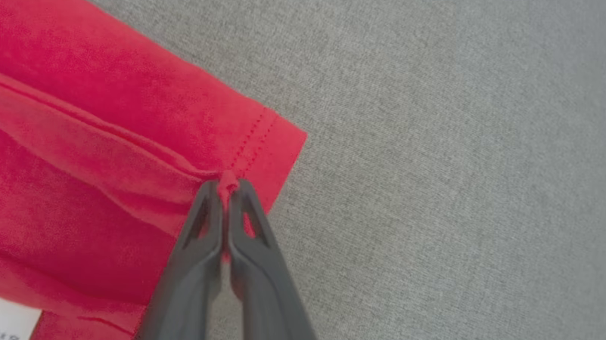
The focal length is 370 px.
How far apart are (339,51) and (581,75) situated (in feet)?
0.641

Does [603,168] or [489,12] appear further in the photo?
[603,168]

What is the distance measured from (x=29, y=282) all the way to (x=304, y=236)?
108 mm

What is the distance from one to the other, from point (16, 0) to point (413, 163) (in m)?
0.181

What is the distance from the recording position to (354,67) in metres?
0.185

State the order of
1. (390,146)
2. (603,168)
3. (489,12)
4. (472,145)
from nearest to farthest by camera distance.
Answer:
(390,146), (472,145), (489,12), (603,168)

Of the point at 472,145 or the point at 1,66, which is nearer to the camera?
the point at 1,66

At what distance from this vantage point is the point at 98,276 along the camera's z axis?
0.408 ft

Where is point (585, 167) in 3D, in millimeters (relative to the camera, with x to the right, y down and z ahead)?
(181, -1, 266)

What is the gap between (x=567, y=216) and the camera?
0.250 m

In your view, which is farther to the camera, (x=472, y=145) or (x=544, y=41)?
(x=544, y=41)

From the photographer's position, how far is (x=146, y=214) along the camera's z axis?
126mm

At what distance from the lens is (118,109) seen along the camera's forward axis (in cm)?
12.4

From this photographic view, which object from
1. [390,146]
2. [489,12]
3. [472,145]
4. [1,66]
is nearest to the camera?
[1,66]

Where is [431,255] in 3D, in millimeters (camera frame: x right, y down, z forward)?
(63, 42, 195)

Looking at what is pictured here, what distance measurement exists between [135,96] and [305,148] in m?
0.076

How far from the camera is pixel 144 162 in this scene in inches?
4.70

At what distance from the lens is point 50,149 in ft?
0.378

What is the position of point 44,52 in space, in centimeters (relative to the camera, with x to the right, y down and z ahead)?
(-8.8, -4.1, 11.5)

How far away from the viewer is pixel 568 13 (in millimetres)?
285

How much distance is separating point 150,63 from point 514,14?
8.97 inches

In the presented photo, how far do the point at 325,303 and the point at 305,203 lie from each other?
1.80 inches

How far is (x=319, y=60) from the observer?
0.177m
